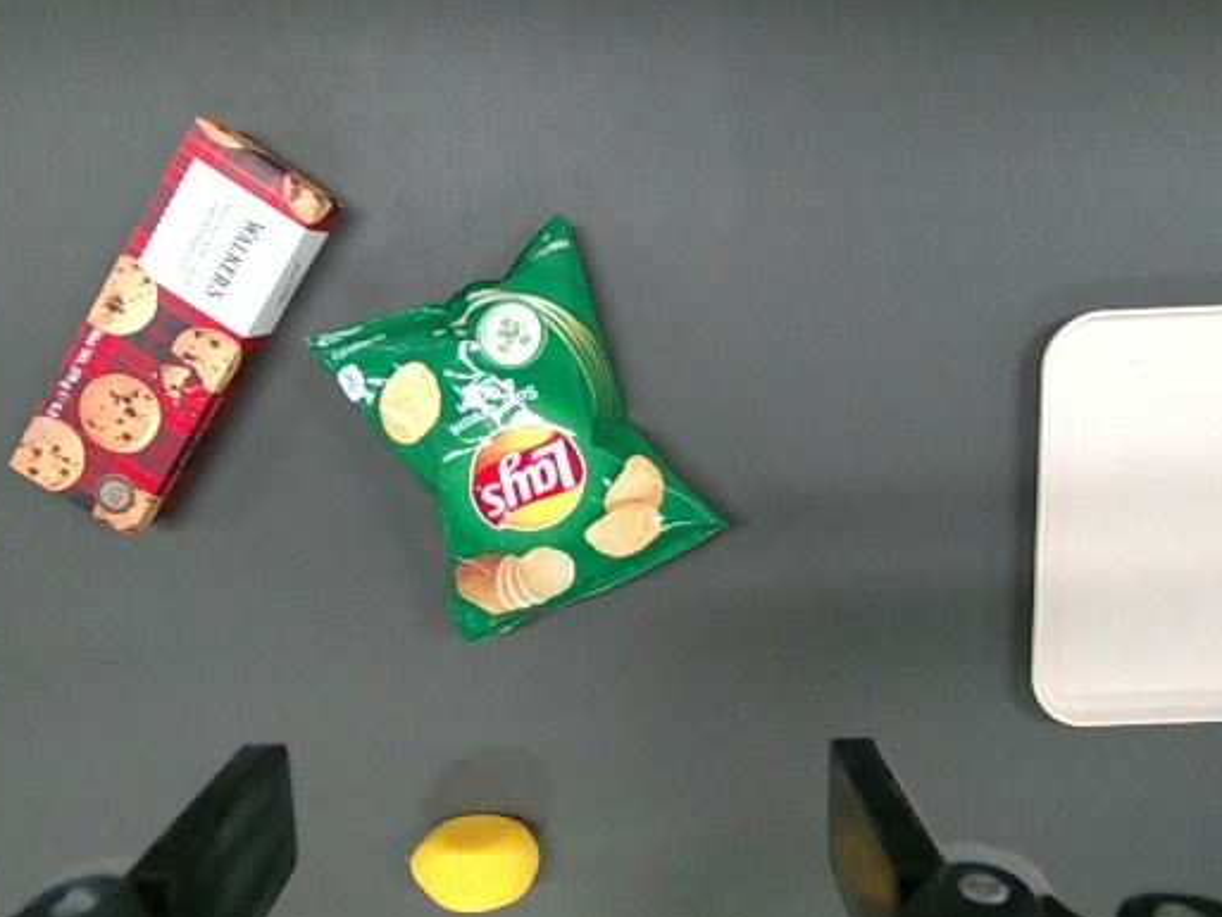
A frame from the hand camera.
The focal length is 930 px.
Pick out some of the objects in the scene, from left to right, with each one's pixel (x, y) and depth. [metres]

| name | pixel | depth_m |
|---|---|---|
| red cookie box | [229, 232] | 0.484 |
| yellow lemon | [484, 863] | 0.557 |
| green chip bag | [503, 401] | 0.496 |

